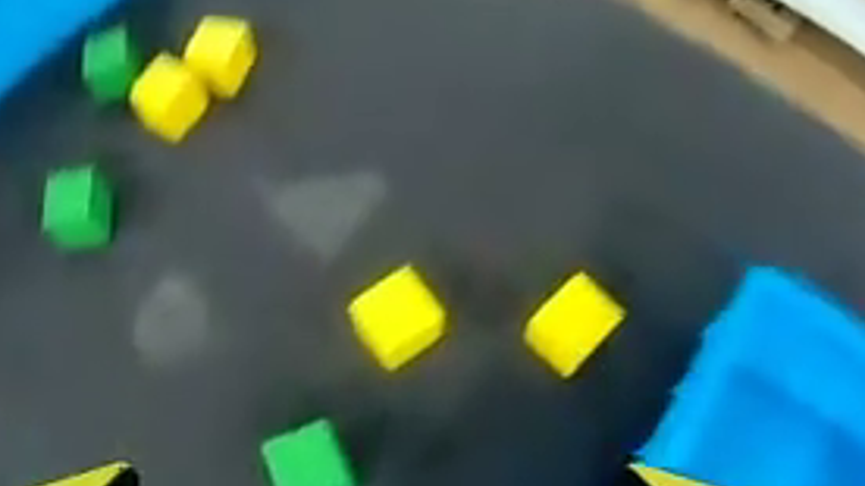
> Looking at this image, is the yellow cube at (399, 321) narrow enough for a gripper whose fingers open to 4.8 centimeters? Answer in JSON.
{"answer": true}
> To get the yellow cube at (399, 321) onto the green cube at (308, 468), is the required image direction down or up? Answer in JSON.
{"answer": "down"}
